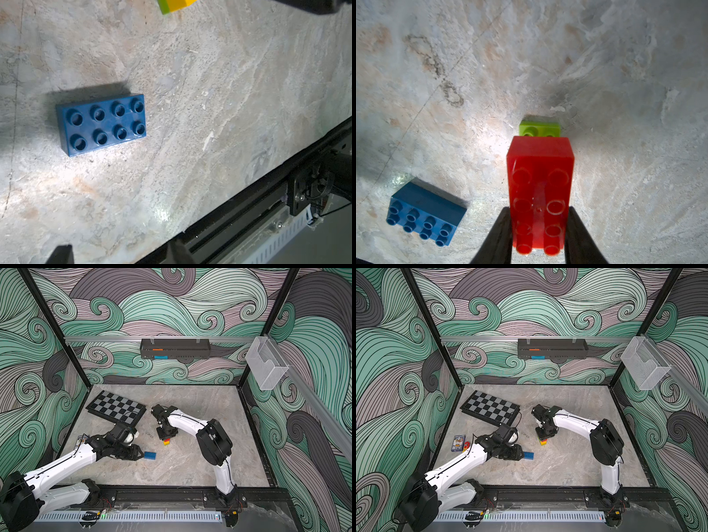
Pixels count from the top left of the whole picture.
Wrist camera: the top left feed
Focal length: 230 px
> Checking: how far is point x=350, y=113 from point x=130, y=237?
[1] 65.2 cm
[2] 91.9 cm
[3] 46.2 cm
3
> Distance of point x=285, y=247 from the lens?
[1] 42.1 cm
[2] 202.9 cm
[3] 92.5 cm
1
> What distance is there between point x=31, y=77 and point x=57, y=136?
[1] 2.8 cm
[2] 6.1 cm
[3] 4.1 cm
3
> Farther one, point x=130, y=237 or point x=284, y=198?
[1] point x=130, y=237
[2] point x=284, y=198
2
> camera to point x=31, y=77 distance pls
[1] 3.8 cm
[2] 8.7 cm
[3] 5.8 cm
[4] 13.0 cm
4
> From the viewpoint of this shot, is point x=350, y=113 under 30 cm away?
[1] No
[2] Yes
1
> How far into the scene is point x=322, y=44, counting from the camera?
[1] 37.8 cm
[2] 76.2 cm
1
